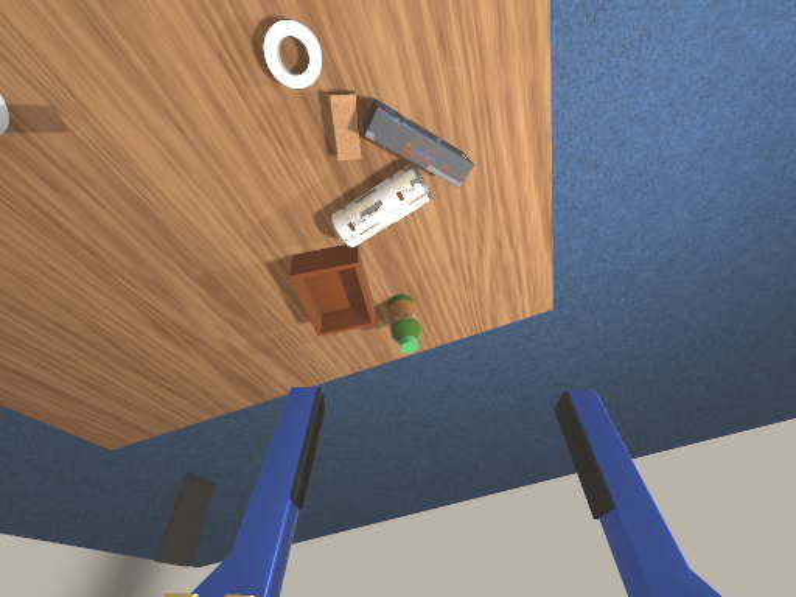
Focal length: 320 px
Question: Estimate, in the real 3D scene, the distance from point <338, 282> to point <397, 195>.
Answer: 19 centimetres

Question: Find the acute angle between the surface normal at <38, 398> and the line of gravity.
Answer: 0°

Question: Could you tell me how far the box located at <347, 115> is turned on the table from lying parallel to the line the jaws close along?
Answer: 90°

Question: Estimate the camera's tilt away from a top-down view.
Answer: 42°

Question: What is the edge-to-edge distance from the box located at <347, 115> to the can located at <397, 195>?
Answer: 4 centimetres

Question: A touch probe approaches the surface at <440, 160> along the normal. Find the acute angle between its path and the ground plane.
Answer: 90°

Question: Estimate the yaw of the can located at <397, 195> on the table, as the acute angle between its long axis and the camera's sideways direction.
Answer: 31°

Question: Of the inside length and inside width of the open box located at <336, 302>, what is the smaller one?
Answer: 9 centimetres

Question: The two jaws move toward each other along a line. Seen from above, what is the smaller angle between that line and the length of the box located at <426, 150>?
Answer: 30°

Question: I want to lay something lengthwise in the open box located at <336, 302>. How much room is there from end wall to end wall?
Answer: 12 centimetres

